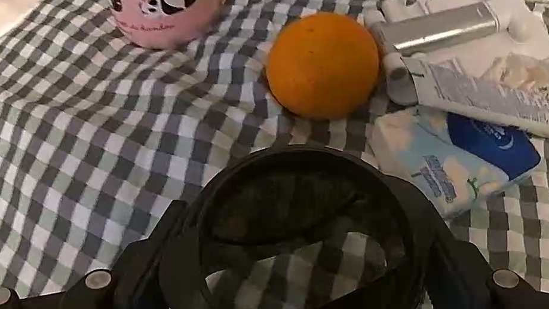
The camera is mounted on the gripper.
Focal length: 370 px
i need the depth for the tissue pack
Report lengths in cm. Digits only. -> 15
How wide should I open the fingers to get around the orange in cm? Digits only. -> 5
